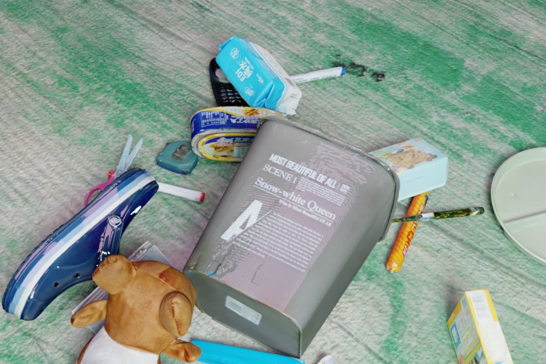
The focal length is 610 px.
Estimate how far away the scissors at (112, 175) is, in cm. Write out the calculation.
Edge pixels: (133, 137), (84, 205)
Actual size parallel to the image plane ~ 12.0 cm
Size in the image = sqrt((133 - 84)**2 + (205 - 137)**2) = 84 px
Distance from the camera = focal length * actual size / size in the image = 610 * 12.0 / 84 = 87.1 cm
